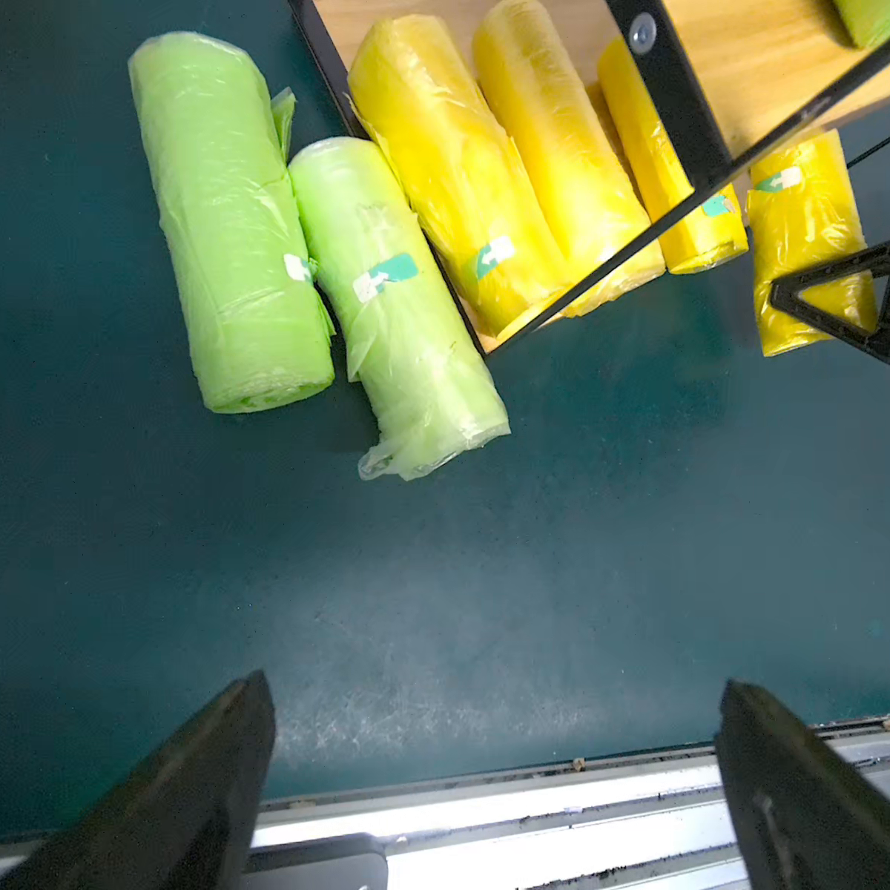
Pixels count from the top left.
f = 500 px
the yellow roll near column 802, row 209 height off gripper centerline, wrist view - up by 2.5 in
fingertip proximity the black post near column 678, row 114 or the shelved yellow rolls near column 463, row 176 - the black post
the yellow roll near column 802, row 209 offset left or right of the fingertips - right by 7.1 in
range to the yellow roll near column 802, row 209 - 11.5 in
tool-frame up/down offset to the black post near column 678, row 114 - up by 3.8 in
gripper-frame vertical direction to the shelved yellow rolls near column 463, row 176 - up
